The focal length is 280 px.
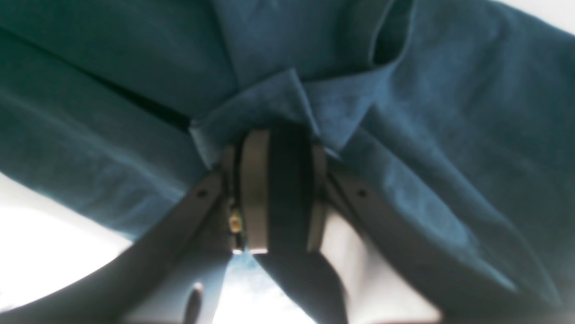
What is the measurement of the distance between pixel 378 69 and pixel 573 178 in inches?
4.08

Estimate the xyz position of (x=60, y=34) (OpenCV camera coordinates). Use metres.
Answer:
(-0.089, -0.050, 0.110)

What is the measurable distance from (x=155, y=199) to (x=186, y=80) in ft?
0.174

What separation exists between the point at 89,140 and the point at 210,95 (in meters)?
0.056

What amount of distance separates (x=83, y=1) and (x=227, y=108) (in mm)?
71

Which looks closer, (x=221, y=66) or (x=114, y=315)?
(x=114, y=315)

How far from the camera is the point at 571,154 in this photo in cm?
12.6

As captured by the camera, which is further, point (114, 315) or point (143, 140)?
point (143, 140)

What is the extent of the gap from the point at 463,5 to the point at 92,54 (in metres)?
0.151

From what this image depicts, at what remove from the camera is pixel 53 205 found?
0.128m

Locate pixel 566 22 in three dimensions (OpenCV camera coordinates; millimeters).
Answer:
(118, -59, 120)

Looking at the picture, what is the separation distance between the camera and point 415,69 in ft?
0.362

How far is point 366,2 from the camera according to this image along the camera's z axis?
106 millimetres

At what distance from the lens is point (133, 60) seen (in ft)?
0.364

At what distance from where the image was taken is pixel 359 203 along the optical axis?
0.076 m

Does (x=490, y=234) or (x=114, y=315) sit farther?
(x=490, y=234)

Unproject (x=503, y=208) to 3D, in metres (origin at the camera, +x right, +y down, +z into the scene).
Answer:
(0.090, 0.020, 0.119)

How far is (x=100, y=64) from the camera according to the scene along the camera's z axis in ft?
0.367

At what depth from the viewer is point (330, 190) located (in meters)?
0.086

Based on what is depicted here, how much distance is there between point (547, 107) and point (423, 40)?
0.221 ft

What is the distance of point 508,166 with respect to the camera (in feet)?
0.387
